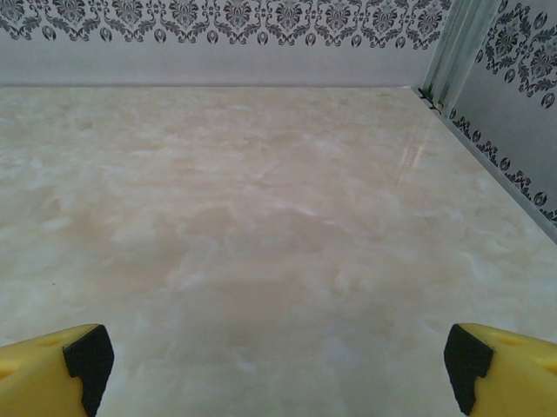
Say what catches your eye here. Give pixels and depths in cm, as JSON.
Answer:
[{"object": "metal corner post", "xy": [452, 52], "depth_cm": 43.9}]

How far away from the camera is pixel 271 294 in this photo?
20.6 cm

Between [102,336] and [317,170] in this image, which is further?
[317,170]

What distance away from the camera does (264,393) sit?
0.543ft

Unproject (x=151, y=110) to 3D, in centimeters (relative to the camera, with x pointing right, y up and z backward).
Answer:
(-13.1, 10.5, -35.1)

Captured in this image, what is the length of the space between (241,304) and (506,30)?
42.2 centimetres

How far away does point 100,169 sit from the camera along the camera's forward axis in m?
0.278

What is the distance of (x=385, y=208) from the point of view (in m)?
0.269

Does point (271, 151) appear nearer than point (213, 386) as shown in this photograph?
No

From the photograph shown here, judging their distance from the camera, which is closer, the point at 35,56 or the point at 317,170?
the point at 317,170

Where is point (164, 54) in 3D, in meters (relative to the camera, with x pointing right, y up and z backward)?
(-0.136, 0.189, -0.405)

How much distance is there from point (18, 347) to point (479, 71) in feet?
1.670

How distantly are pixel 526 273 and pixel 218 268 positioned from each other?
208 millimetres

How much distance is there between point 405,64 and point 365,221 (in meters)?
0.306

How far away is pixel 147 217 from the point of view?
244 mm

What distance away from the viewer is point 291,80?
1.453ft

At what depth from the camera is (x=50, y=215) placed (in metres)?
0.238

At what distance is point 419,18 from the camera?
1.390 feet
